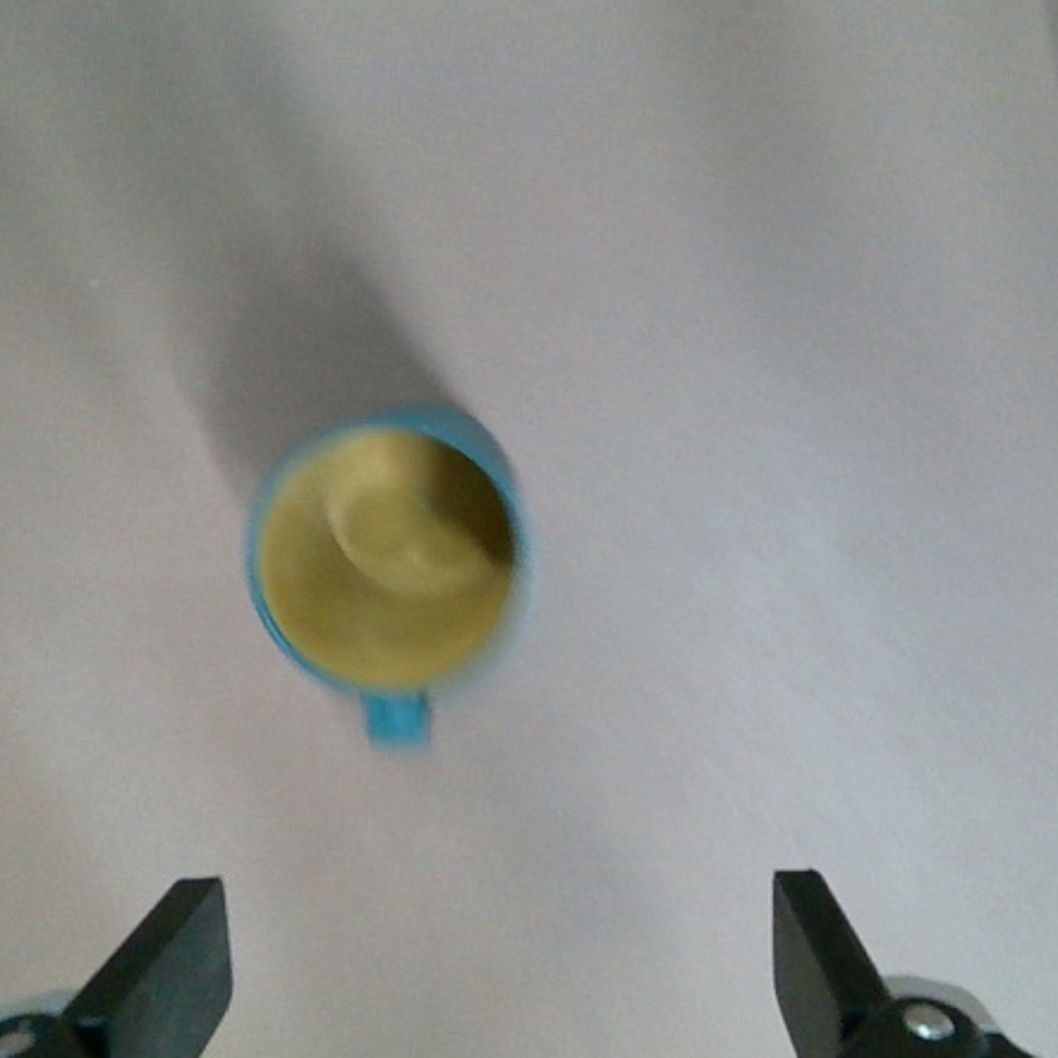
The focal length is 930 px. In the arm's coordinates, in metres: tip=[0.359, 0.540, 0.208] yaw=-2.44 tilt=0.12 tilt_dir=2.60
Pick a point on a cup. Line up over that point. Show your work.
Cup: at (386, 544)
Where the gripper would land: (513, 583)
Error right in the picture ~ -0.048 m
Error up in the picture ~ 0.017 m
Picture right, in the arm's axes = (cos(yaw), sin(yaw)) = (cos(-2.44), sin(-2.44)) = (-0.764, -0.645)
Picture up, in the arm's axes = (-sin(yaw), cos(yaw)) = (0.645, -0.764)
Move = error right * picture right + error up * picture up = -0.048 * (-0.764, -0.645) + 0.017 * (0.645, -0.764) = (0.048, 0.018) m
Target = tip + move = (0.359, 0.540) + (0.048, 0.018) = (0.407, 0.558) m
Length of the move = sqrt(0.048**2 + 0.018**2) = 0.051 m
Lined up already (within 0.02 m)? 0.051 >= 0.02, so no
